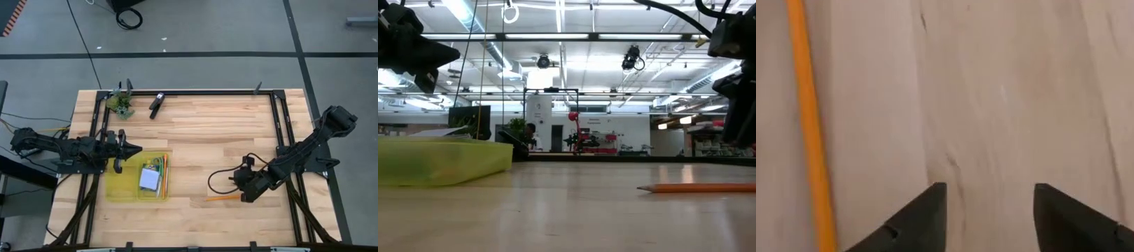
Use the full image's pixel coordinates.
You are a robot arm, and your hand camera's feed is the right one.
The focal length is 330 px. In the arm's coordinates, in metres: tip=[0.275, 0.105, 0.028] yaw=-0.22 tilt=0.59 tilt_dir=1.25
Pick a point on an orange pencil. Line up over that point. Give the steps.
Orange pencil: at (808, 106)
Spot straight below the gripper: (979, 202)
Error right in the image: about -0.079 m
Error up in the image: about 0.043 m
Image right, in the arm's axes = (cos(yaw), sin(yaw)) = (cos(-0.22), sin(-0.22)) = (0.976, -0.218)
Image up, in the arm's axes = (-sin(yaw), cos(yaw)) = (0.218, 0.976)
Move = error right * image right + error up * image up = -0.079 * (0.976, -0.218) + 0.043 * (0.218, 0.976) = (-0.068, 0.059) m
Goal = tip + move = (0.275, 0.105) + (-0.068, 0.059) = (0.207, 0.164) m
Distance to move = sqrt((-0.068)^2 + 0.059^2) = 0.090 m
Lined up before moving (within 0.02 m)? 0.090 >= 0.02, so no
